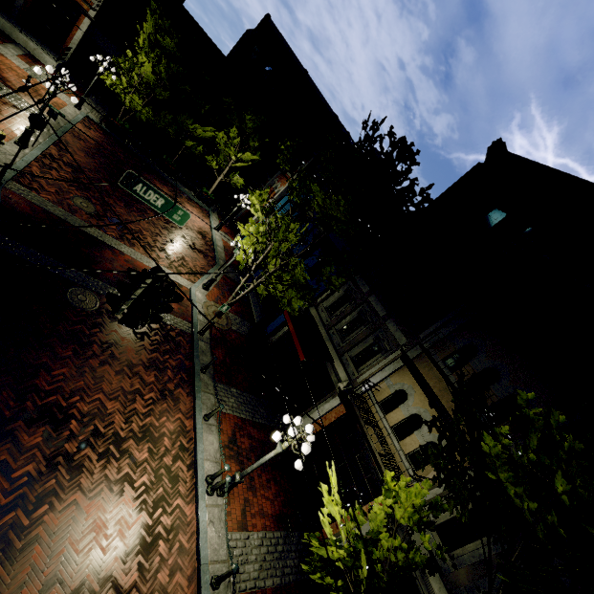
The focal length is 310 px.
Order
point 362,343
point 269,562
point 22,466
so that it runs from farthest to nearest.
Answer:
1. point 362,343
2. point 269,562
3. point 22,466

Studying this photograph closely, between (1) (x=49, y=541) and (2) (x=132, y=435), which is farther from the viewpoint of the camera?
(2) (x=132, y=435)

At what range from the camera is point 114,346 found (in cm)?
969

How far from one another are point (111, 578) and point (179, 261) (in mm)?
13004

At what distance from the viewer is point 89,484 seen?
22.3 feet

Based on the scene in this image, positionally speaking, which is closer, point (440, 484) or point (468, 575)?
point (440, 484)

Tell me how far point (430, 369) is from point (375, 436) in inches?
123

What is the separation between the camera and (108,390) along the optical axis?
859cm

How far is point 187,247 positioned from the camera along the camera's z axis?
1813 centimetres

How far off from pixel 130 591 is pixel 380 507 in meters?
5.52

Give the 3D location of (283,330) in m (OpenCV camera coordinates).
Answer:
(-0.74, 1.83, 16.68)

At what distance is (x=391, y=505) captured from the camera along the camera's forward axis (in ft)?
22.9

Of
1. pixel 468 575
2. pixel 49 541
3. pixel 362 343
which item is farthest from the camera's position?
pixel 362 343

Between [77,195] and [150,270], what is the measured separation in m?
11.9

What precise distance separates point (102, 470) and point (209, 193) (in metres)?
22.2

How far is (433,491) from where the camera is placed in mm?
8881

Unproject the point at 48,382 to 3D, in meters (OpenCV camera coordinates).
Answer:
(-6.20, 2.12, 7.55)

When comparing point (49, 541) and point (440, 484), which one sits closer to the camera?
point (440, 484)

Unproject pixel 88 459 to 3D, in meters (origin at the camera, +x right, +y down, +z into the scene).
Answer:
(-4.90, 3.82, 7.12)

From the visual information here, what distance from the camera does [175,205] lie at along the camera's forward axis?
7493 mm

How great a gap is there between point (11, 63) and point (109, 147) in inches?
222

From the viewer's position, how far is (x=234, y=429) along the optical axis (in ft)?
36.6

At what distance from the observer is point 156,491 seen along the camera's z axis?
7.80 metres
